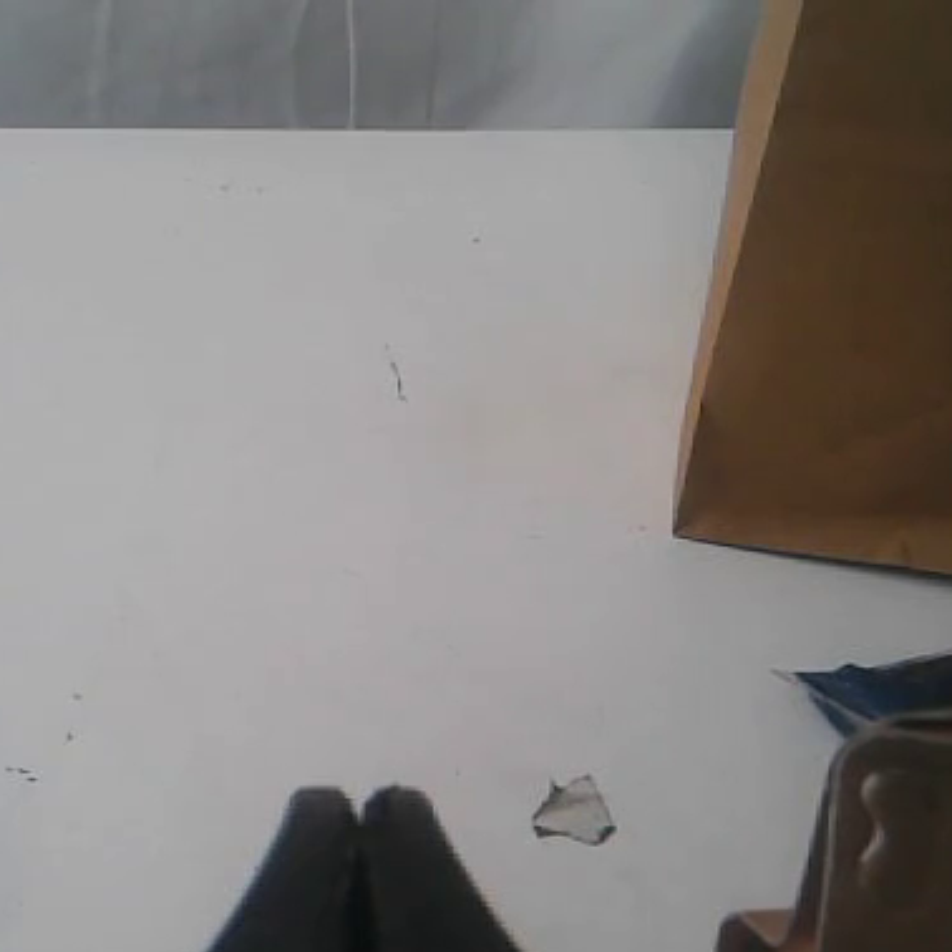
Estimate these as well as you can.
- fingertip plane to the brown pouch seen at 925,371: 26 centimeters
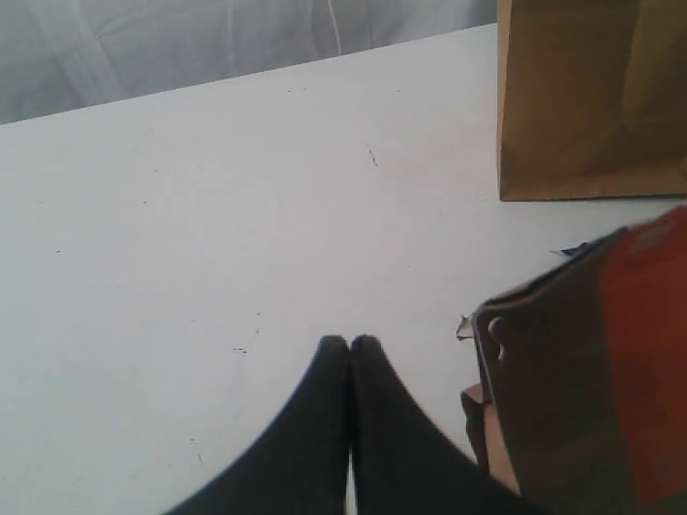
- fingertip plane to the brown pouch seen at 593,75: 24 centimeters
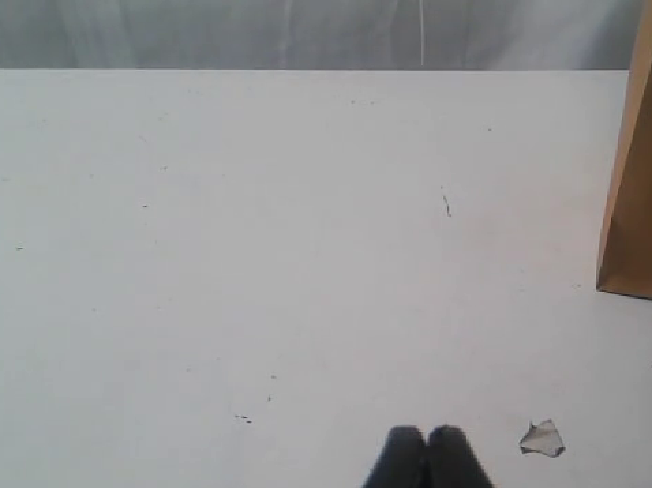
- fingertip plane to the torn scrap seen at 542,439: 18 centimeters
